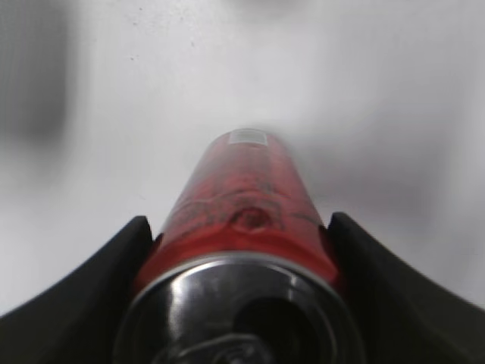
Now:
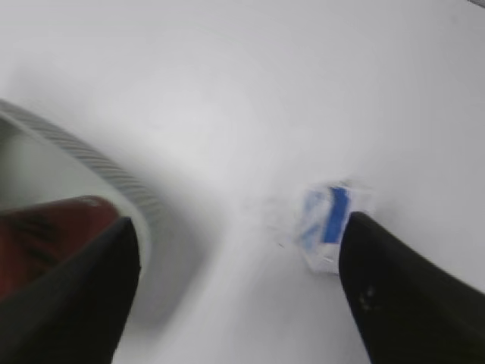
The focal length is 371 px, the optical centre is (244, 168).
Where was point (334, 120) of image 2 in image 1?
out of view
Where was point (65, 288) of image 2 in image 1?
on the gripper
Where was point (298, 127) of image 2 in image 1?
out of view
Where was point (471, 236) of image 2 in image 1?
out of view
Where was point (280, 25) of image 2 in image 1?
out of view
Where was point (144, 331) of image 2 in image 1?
[61, 169]
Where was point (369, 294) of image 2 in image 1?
on the gripper
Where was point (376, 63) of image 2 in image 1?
out of view
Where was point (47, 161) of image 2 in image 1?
out of view
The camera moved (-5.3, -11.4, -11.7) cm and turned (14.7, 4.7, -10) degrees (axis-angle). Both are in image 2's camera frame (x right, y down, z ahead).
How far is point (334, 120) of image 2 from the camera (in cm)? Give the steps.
Same point in image 1: out of view, so can't triangulate
Depth by eye ≈ 35.7 cm
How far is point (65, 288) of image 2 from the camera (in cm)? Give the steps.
Same point in image 1: it moves with the camera, so can't triangulate
Depth by eye ≈ 7.8 cm
